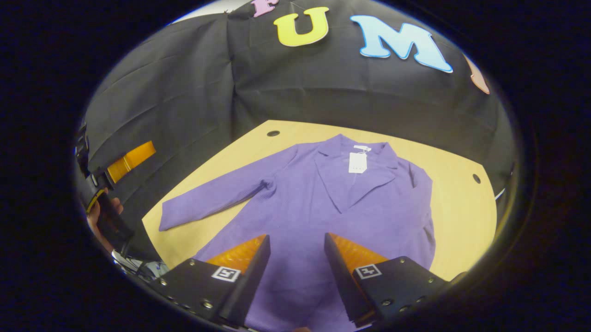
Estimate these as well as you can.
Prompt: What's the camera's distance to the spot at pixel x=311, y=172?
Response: 34.1 centimeters.

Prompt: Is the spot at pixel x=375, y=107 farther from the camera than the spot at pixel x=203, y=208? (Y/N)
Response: Y.

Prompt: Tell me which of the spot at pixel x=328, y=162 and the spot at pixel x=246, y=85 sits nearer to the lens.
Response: The spot at pixel x=328, y=162.

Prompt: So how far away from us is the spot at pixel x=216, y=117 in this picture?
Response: 80.3 centimeters.

